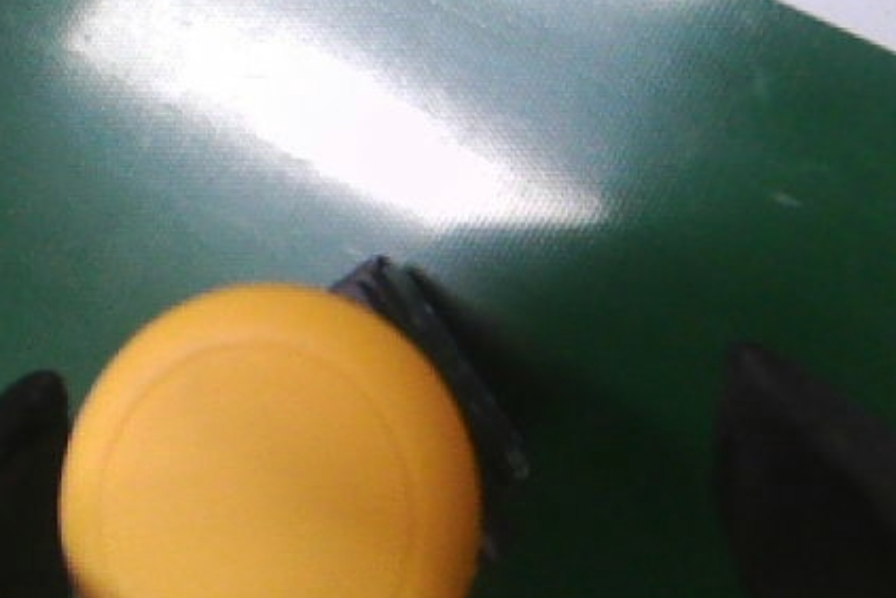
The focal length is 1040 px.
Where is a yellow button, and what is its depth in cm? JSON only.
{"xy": [270, 488], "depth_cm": 8.7}
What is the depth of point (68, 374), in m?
0.173
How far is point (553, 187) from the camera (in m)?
0.165
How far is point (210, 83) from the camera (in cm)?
17.5
